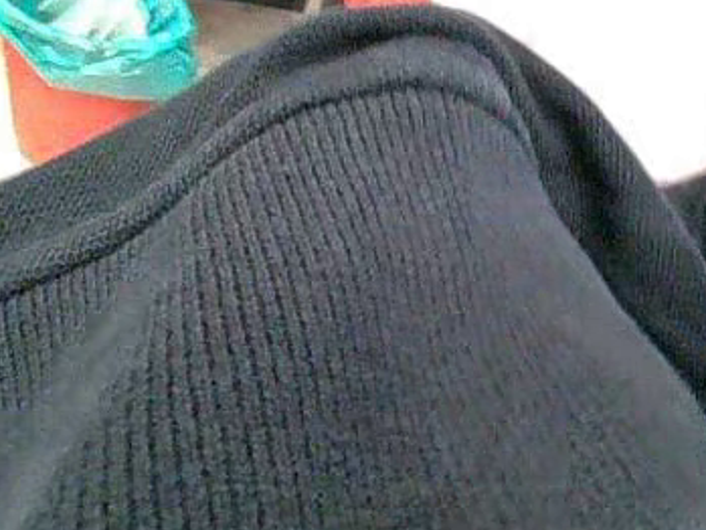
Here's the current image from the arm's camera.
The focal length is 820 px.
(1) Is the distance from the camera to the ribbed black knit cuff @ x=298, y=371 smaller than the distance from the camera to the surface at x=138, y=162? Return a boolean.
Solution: true
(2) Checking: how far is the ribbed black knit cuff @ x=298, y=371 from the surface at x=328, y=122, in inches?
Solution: approx 0.9 inches
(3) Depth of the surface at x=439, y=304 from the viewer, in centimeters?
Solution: Depth: 6.4 centimeters.
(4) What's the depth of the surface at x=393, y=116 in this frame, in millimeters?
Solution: Its depth is about 74 millimeters.
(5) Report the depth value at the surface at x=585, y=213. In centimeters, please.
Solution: That's 9.5 centimeters.
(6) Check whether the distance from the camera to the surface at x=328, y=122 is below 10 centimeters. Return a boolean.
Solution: true
